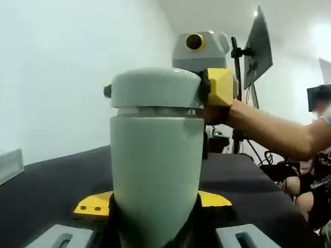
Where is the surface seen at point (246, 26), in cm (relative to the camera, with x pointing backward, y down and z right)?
(-169.1, -157.2, 135.6)

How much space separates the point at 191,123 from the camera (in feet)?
0.256

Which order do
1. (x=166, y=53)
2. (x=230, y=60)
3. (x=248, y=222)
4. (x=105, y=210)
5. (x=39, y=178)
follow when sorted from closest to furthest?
(x=105, y=210) < (x=248, y=222) < (x=39, y=178) < (x=166, y=53) < (x=230, y=60)

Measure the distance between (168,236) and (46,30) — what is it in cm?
62.9

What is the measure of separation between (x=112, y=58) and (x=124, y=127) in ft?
2.562

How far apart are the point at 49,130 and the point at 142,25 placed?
1109mm

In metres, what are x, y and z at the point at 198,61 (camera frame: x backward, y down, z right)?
(-0.175, -0.081, 0.044)

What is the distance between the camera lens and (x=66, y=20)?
37.0cm

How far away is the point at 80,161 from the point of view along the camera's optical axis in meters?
0.410

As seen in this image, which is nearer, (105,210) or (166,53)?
(105,210)

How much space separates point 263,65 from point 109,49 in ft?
2.605

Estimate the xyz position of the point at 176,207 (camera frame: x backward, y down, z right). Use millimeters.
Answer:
(-77, 50, 8)

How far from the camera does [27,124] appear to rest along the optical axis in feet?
0.975

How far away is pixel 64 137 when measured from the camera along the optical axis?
45.1 centimetres

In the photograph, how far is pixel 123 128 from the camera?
74mm

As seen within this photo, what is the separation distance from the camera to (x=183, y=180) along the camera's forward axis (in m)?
0.078

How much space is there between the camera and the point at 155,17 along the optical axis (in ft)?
4.315

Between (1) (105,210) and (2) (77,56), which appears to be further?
(2) (77,56)

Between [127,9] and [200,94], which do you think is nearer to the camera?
[200,94]

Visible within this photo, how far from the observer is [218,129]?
221.9cm

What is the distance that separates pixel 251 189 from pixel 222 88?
286 mm

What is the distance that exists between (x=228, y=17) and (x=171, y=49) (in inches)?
42.27

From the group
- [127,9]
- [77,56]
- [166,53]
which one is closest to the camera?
[77,56]
